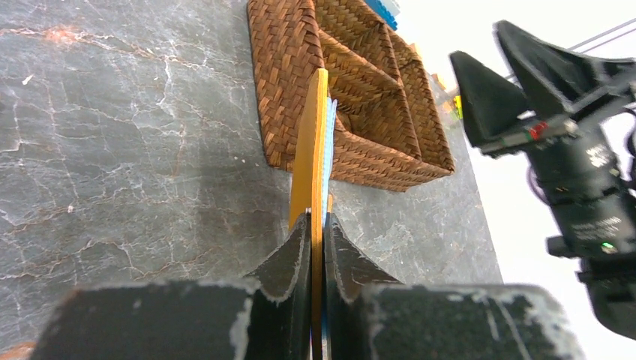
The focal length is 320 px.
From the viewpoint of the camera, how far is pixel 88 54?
19.6 cm

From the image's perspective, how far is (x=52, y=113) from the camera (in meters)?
0.17

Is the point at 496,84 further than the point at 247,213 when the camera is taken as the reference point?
Yes

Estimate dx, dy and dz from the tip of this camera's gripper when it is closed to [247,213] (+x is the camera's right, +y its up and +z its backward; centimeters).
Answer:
(-5.7, -0.7, -10.1)

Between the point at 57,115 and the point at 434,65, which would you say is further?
the point at 434,65

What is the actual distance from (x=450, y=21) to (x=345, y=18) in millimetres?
423

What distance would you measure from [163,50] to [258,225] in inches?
5.83

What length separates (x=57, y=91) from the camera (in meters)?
0.18

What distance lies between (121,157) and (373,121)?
275 mm

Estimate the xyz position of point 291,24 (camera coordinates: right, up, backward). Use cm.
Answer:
(-2.7, 13.2, -27.2)

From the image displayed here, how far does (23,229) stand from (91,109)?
0.247ft

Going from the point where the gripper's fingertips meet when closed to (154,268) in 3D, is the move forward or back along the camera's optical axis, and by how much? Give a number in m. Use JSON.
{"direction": "forward", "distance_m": 0.038}

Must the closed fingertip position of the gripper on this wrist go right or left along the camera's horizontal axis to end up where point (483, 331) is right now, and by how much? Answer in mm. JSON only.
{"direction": "right", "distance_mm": 17}

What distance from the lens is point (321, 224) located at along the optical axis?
4.53 inches

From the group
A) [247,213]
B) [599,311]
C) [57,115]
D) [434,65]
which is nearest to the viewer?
[57,115]

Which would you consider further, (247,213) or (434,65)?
(434,65)

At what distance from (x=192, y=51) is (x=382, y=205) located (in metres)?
0.27

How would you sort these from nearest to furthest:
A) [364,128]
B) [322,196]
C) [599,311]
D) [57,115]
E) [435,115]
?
[322,196], [57,115], [599,311], [364,128], [435,115]

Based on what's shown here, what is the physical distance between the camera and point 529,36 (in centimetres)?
23.4

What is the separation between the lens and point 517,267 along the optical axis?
74.1 cm

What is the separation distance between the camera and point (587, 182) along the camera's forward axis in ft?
0.82

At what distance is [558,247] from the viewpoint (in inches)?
11.79

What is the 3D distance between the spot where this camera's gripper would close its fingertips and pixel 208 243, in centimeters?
10.5

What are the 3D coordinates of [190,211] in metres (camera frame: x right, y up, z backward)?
(-0.089, -0.021, -0.215)

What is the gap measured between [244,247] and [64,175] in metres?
0.12

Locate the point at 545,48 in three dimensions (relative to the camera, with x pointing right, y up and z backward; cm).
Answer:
(16.4, 9.8, -23.7)

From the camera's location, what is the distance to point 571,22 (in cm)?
71.2
